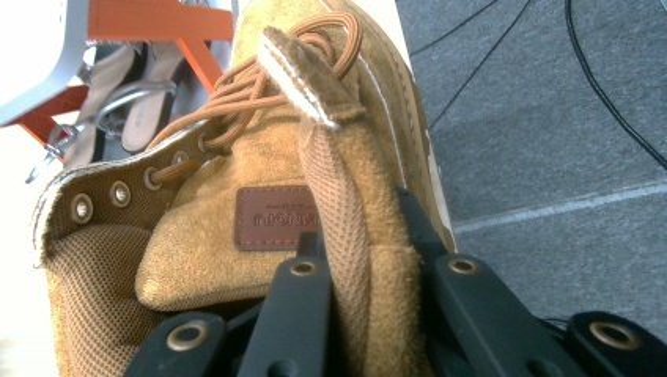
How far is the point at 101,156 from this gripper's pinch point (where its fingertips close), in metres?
0.36

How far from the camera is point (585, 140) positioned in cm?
80.0

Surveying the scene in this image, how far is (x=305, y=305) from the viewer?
61 millimetres

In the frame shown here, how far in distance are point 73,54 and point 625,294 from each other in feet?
3.20

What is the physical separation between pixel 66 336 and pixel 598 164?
977mm

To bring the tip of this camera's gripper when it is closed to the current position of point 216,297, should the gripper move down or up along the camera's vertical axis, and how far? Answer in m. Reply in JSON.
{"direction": "down", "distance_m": 0.024}

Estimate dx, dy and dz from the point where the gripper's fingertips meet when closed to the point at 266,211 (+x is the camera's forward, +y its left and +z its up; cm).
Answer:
(0.6, 3.2, -0.1)

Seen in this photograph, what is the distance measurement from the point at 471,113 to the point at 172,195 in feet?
3.01

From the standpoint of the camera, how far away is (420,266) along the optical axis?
2.95 inches

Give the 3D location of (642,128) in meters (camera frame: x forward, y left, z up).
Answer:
(0.762, -0.695, 0.136)

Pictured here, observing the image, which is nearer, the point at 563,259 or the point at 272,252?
the point at 272,252

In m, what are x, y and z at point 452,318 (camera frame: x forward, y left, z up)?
(0.063, -0.022, -0.024)

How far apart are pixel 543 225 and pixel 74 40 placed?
900 millimetres

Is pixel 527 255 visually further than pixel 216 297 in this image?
Yes

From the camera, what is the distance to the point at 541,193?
0.81 m

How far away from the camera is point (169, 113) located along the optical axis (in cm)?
33.1

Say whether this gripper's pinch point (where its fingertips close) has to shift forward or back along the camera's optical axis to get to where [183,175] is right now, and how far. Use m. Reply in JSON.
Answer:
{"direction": "forward", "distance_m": 0.028}

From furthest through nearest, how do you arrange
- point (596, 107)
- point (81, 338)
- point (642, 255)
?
1. point (596, 107)
2. point (642, 255)
3. point (81, 338)

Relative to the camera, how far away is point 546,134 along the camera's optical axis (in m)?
0.83

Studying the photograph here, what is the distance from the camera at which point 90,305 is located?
0.09m

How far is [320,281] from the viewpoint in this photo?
2.69 inches

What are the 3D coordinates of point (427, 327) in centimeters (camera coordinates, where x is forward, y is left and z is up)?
(7.1, -2.0, -2.9)

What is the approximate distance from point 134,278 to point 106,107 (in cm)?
29.4

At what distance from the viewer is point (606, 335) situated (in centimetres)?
5.5

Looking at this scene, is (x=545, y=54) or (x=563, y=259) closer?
(x=563, y=259)

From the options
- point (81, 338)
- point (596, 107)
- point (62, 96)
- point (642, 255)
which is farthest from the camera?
point (596, 107)

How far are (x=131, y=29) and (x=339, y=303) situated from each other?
269 millimetres
